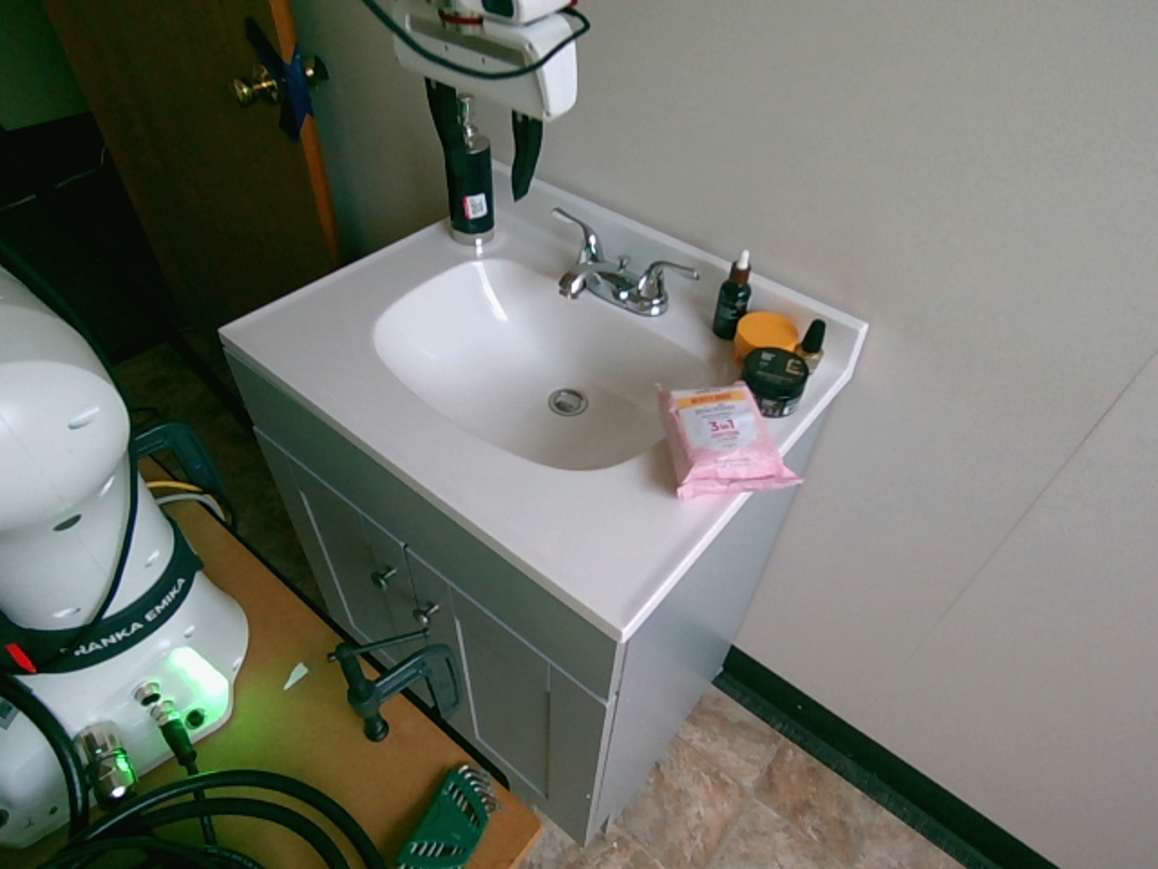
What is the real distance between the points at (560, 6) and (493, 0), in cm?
5.3
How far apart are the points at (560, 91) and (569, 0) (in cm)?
6.6
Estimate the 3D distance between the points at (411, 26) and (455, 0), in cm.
10.0
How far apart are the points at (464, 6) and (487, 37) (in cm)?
3.7
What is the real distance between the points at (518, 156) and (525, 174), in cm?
2.4
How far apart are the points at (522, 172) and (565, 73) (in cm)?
10.9
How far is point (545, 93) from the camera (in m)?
0.59
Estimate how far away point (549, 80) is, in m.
0.58
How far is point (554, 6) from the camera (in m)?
0.56
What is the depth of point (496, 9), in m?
0.56
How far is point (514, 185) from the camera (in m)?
0.69
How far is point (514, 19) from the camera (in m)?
0.55
